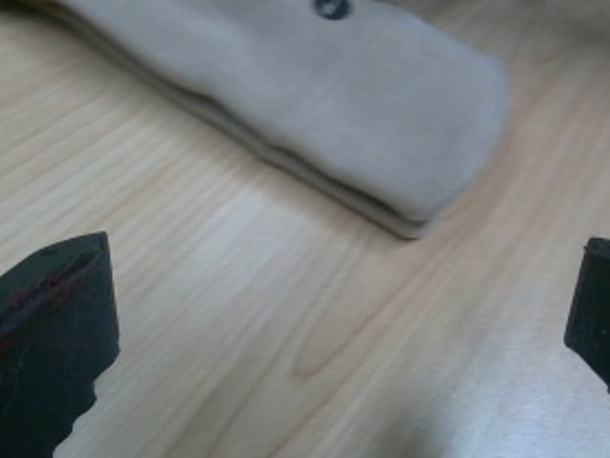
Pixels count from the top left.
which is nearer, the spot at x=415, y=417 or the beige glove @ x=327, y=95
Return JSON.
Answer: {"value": "spot at x=415, y=417"}
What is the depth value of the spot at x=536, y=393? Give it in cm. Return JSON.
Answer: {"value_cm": 13.0}
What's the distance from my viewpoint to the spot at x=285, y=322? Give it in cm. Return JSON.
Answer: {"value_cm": 13.6}
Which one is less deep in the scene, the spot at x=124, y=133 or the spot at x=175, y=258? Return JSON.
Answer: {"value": "spot at x=175, y=258"}
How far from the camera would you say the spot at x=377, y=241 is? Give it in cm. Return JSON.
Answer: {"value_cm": 15.6}
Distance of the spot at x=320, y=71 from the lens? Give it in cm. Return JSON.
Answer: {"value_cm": 17.3}
